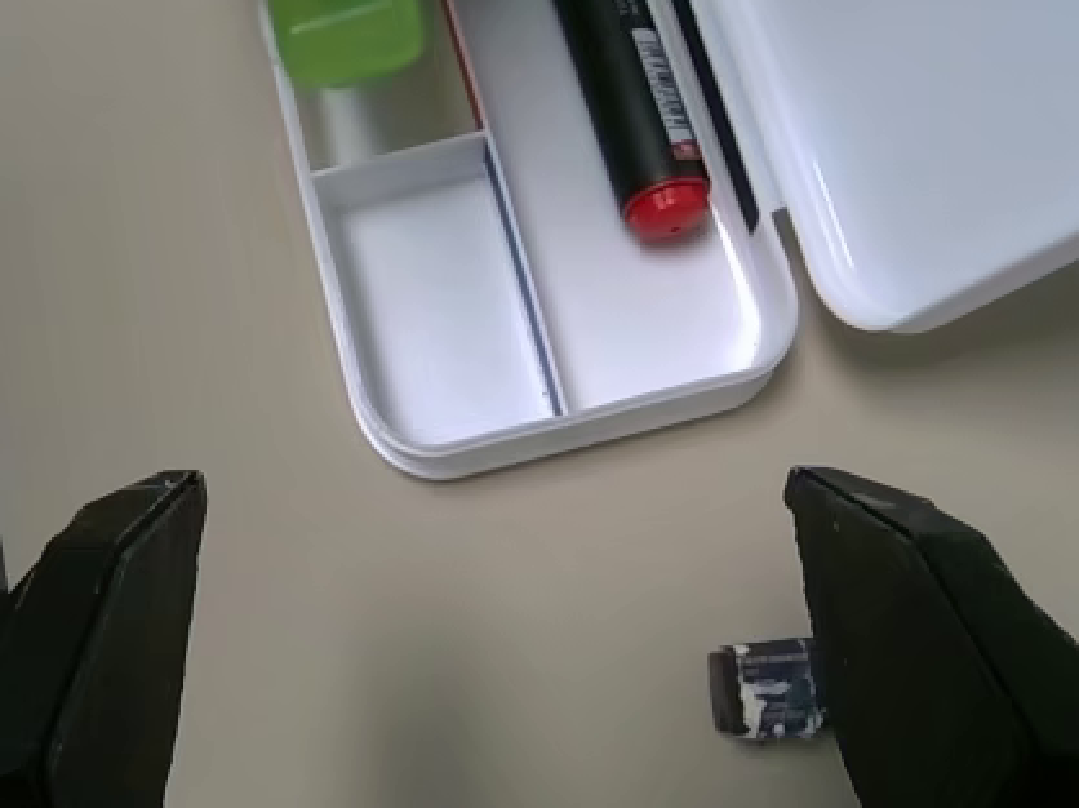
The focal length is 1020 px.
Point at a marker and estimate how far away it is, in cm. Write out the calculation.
Position in the image: (644, 127)
Opposite edges: (569, 42), (652, 15)
Span in the image = sqrt((652 - 569)^2 + (42 - 15)^2) = 87 px
Physical span: about 1.7 cm
Distance from the camera = focal length * physical span / span in the image = 1020 * 1.7 / 87 = 19.9 cm
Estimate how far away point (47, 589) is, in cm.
9.1
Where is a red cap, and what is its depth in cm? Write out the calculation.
Position in the image: (672, 205)
Opposite edges: (628, 224), (709, 197)
Span in the image = sqrt((709 - 628)^2 + (224 - 197)^2) = 85 px
Physical span: about 1.6 cm
Distance from the camera = focal length * physical span / span in the image = 1020 * 1.6 / 85 = 19.2 cm
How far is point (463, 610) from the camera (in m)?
0.194
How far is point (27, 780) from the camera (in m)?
0.073
